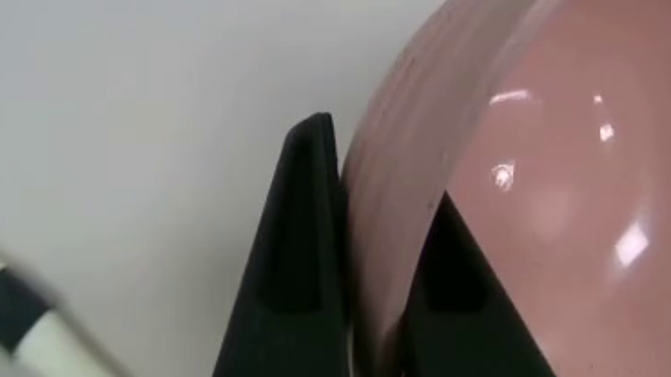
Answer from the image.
[request] Tell me which of point (x=122, y=28) and point (x=278, y=285) is more distant from the lens.
[reply] point (x=122, y=28)
[request] which one closer to camera, point (x=320, y=140) or point (x=615, y=241)?
[reply] point (x=320, y=140)
[request] i need the depth for point (x=650, y=225)
[reply] 16.0cm
[request] How far into the scene is point (x=485, y=176), counting from the camera?
[reply] 14.6cm
[request] What's the distance between point (x=615, y=241) and point (x=485, y=176)?
[reply] 4.4cm
[request] Checking: how far is point (x=122, y=28) from point (x=278, y=285)?
[reply] 25.9cm
[request] How far does point (x=95, y=247) lie from the point of view of this shot?
[reply] 25.6cm
